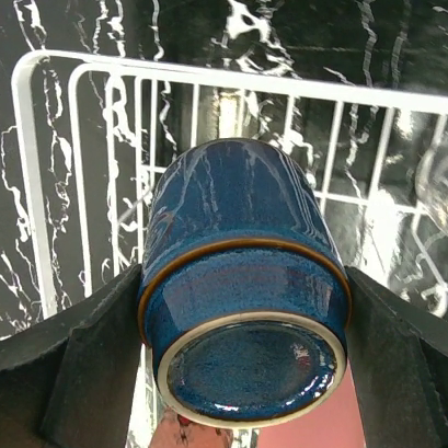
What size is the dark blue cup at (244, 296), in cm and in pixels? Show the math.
Actual size ≈ 9.4 cm
Endpoints: (244, 139), (244, 427)
Size in pixels = 427 - 139 = 288 px
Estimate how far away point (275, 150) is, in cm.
15.5
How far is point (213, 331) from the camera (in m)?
0.101
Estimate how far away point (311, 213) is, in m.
0.130
